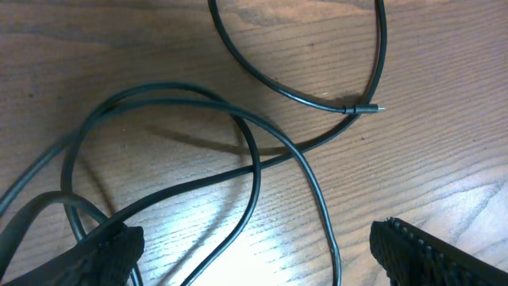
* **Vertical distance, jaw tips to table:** 72 millimetres
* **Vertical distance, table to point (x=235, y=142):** 0 millimetres
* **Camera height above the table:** 162 millimetres
